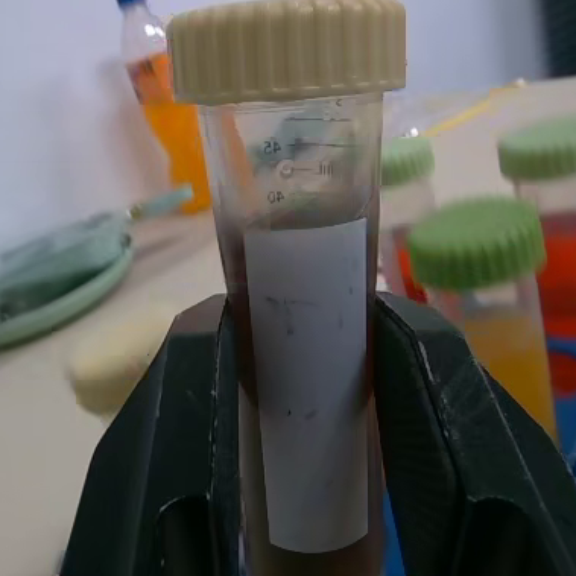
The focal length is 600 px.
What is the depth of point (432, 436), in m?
0.064
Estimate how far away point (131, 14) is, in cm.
60.7
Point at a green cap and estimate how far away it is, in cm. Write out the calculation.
Position in the image: (477, 242)
Opposite edges: (411, 253), (542, 232)
Apparent size = sqrt((542 - 411)^2 + (253 - 232)^2) = 133 px
True size ≈ 3.1 cm
Depth = focal length * true size / apparent size = 600 * 3.1 / 133 = 14.0 cm
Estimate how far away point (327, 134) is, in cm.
7.6
